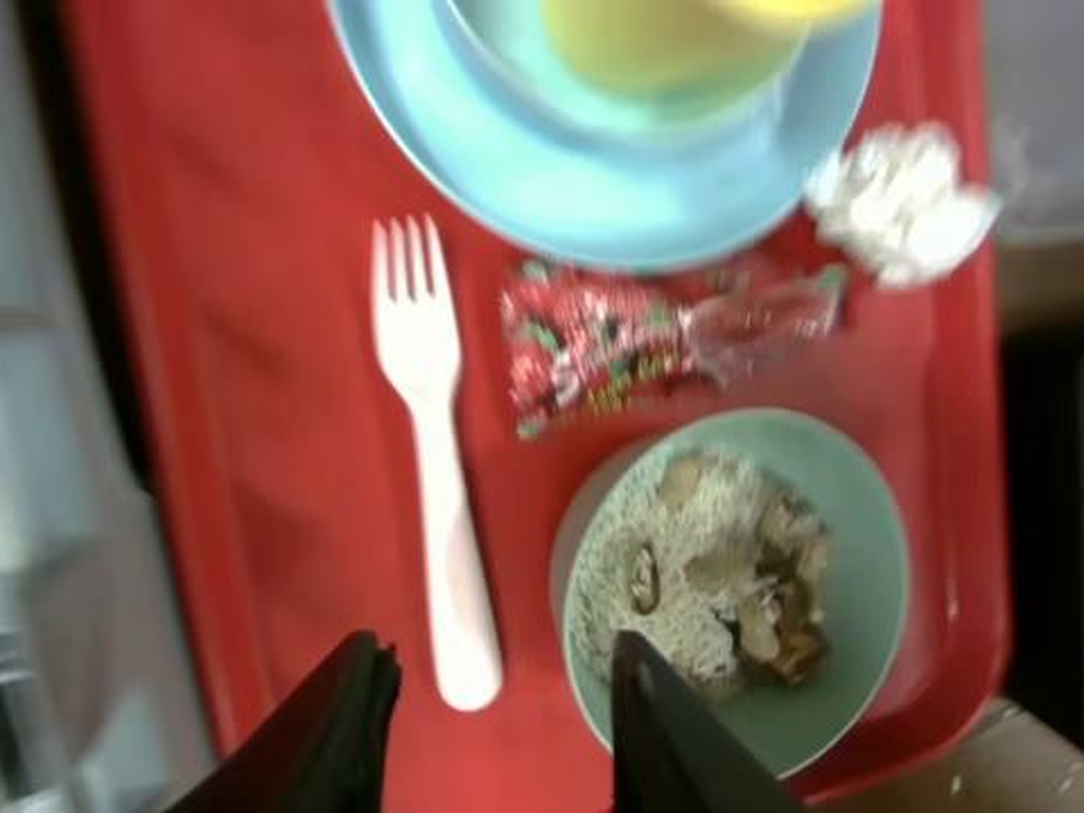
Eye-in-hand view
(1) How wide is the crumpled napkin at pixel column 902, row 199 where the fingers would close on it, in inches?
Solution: It's about 2.0 inches across.
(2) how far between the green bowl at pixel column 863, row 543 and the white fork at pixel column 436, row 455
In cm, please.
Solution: Around 14.5 centimeters.
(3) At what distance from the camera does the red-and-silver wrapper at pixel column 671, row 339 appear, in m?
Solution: Its depth is about 0.250 meters.
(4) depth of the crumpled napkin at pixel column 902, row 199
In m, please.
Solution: That's 0.234 meters.
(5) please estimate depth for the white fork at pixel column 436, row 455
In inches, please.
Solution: Maybe 9.2 inches.
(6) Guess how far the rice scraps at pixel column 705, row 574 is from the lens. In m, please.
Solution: The camera is 0.248 meters from the rice scraps at pixel column 705, row 574.
